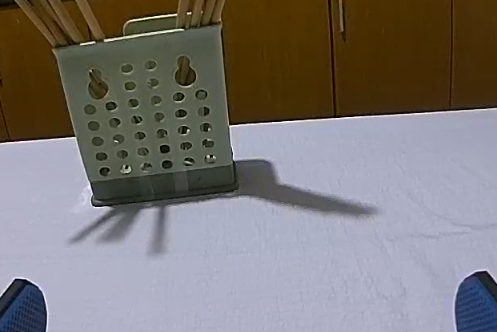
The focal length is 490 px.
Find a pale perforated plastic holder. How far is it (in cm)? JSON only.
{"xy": [143, 93], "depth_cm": 38.3}
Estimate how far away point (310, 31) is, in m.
1.541
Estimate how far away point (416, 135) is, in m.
0.501
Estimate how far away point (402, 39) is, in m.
1.563
